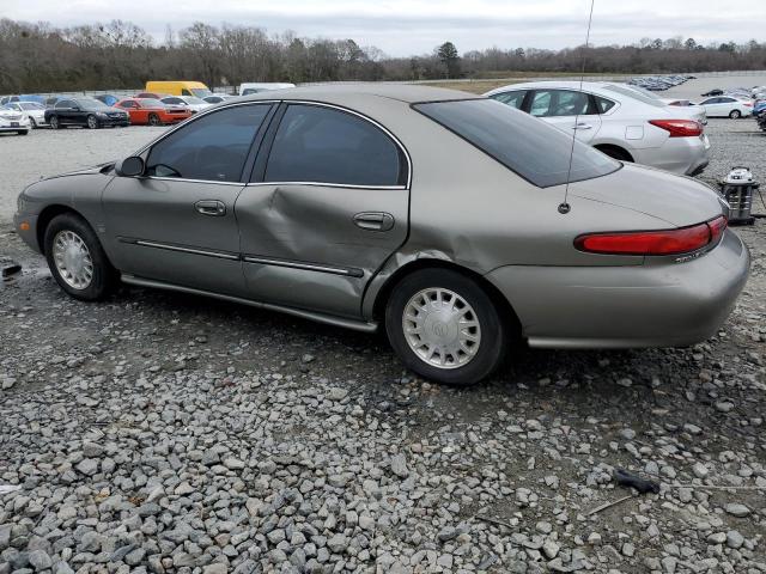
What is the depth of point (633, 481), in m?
2.750
